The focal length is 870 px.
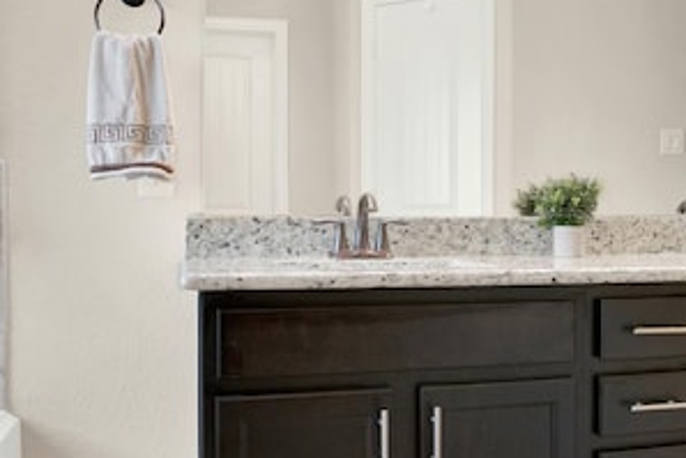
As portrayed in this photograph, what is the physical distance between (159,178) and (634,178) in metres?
1.36

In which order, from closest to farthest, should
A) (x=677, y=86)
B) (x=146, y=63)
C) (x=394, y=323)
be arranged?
(x=394, y=323) → (x=146, y=63) → (x=677, y=86)

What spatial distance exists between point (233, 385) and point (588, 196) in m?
1.16

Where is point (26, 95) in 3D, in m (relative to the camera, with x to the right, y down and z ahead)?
(-0.75, -0.32, 2.21)

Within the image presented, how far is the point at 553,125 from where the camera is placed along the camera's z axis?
2.49 m

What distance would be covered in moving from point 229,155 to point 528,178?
839mm

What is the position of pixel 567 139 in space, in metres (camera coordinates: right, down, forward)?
(0.66, -0.26, 2.49)

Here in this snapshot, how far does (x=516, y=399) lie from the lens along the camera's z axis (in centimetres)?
184

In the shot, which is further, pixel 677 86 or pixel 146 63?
pixel 677 86

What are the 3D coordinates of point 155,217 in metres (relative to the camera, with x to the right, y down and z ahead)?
(-0.46, -0.03, 2.25)

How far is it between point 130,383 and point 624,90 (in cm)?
161

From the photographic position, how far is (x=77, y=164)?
223cm

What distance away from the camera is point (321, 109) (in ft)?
7.80

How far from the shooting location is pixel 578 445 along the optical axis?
1864 millimetres

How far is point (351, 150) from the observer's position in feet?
7.82

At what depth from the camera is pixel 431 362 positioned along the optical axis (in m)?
1.81

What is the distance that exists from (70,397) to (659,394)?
1.41m

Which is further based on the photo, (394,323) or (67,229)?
(67,229)

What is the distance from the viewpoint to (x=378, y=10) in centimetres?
243

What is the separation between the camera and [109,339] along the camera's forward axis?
2.25 m

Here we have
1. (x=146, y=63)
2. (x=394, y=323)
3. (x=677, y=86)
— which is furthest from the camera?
(x=677, y=86)

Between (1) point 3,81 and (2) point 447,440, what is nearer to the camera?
(2) point 447,440

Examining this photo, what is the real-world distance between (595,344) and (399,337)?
447 millimetres
